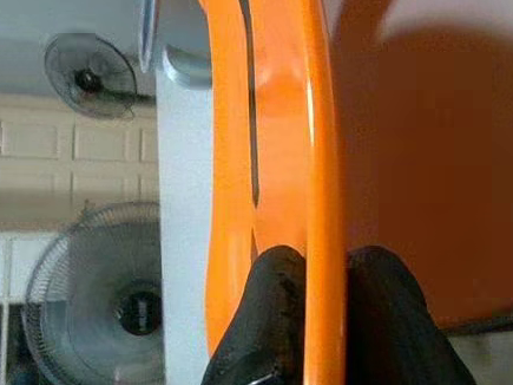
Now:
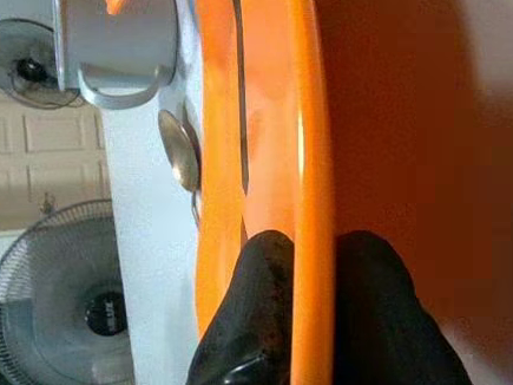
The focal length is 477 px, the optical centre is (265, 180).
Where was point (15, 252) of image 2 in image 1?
[58, 247]
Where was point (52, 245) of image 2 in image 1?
[95, 241]
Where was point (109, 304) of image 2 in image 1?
[142, 303]
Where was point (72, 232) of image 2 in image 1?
[115, 230]
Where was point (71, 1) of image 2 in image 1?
out of view
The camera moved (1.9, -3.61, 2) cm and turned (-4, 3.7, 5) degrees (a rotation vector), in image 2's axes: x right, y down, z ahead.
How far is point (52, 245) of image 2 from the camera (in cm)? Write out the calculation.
In image 1: (95, 241)
Lens distortion: small
Without the rotation = (95, 241) rotated by (4, -3.7, -5) degrees = (66, 225)
Shift in y = 225 - 245 = -20 px
Pixels from centre = 225 - 180 = 45 px
Depth = (focal length * move down - pixels from centre * move ahead) / shift = (477 * (-3.61) - 45 * 2) / (-20) = (-1721.97 - 90) / (-20) = -1811.97 / (-20) = 90.6 cm
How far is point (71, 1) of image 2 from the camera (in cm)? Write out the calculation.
In image 1: out of view, so can't triangulate
Depth by eye ≈ 32.2 cm
